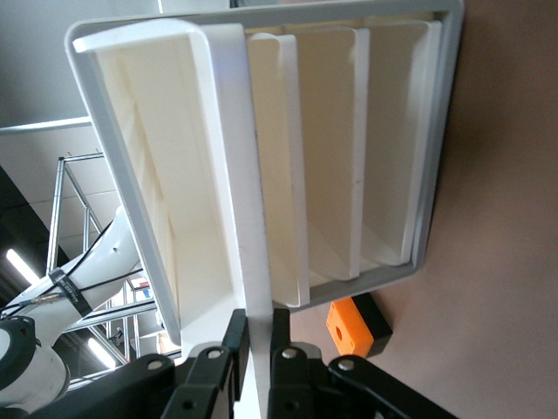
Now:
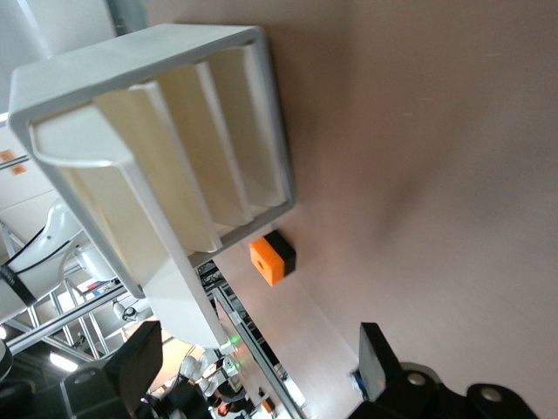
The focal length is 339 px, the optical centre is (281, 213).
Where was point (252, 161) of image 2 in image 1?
[376, 195]
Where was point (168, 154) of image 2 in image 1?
[278, 151]
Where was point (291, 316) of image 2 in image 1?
hidden
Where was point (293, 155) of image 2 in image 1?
[445, 200]
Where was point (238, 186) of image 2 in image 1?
[355, 224]
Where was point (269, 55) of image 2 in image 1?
[460, 44]
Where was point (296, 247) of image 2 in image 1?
[396, 326]
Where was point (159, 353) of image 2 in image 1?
on the gripper
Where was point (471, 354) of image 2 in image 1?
out of view
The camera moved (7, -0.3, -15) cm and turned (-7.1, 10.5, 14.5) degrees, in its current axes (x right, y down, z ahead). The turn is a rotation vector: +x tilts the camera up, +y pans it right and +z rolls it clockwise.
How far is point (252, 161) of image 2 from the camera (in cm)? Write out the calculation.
Same point in image 1: (376, 195)
Lens distortion: small
Without the rotation = (376, 195) rotated by (7.1, -10.5, -14.5) degrees = (301, 139)
Disparity in x = 301 − 252 = 49 px
Pixels from centre = 301 − 281 = 20 px
Depth = (focal length × move right − pixels from centre × move ahead) ÷ disparity = (339 × 7 − 20 × (-15)) ÷ 49 = (2373 − (-300)) ÷ 49 = 2673 ÷ 49 = 54.6 cm
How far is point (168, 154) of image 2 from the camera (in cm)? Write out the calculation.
Same point in image 1: (278, 151)
Lens distortion: small
Without the rotation = (278, 151) rotated by (7.1, -10.5, -14.5) degrees = (193, 116)
Disparity in y = 116 − 154 = -38 px
Pixels from centre = 116 − 213 = -97 px
Depth = (focal length × move down − pixels from centre × move ahead) ÷ disparity = (339 × (-0.3) − (-97) × (-15)) ÷ (-38) = (-101.7 − 1455) ÷ (-38) = -1556.7 ÷ (-38) = 41.0 cm
